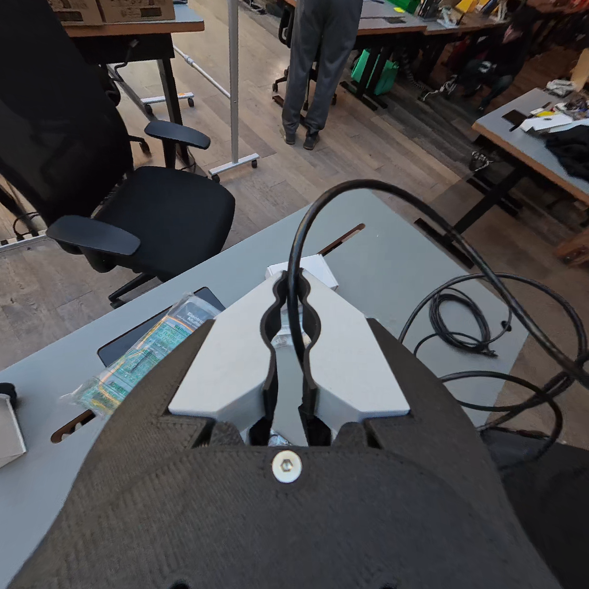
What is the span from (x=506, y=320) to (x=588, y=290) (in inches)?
89.80

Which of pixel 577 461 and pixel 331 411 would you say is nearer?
pixel 331 411

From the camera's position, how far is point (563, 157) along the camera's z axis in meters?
1.345

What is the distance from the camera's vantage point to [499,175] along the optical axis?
106.62 inches

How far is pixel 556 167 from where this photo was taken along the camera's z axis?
4.328 feet

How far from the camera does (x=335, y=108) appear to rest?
8.741 feet

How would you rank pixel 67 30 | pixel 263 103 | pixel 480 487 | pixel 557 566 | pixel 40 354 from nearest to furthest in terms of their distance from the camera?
pixel 480 487, pixel 557 566, pixel 40 354, pixel 67 30, pixel 263 103

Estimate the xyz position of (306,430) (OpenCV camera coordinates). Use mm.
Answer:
(21, 236, 429)

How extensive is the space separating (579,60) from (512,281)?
2168 mm

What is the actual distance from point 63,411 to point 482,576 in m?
0.629

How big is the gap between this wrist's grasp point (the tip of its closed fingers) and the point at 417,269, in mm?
751

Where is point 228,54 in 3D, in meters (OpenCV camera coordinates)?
(-0.732, -2.650, 2.724)

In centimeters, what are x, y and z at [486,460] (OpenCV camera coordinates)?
(4.2, 3.7, 5.4)

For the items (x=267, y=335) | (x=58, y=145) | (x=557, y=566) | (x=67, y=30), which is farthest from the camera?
(x=67, y=30)

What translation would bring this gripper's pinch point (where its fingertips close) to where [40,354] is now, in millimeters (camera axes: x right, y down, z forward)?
(-493, 132, 328)

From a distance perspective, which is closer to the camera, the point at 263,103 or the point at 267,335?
the point at 267,335

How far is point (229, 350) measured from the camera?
8.3cm

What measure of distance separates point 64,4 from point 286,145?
157.8 cm

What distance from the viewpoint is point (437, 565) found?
1.52 inches

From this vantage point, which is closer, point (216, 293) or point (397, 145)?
point (216, 293)

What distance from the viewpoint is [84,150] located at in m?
0.805

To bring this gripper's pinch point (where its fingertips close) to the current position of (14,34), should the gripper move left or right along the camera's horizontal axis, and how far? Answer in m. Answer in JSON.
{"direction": "left", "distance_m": 0.678}

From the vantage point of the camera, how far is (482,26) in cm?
275.6

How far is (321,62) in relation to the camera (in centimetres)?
174.0

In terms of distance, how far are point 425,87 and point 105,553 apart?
15.895 ft

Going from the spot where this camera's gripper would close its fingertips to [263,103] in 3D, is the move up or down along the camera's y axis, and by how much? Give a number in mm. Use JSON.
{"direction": "up", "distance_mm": 1867}

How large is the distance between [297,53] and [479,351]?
7.036ft
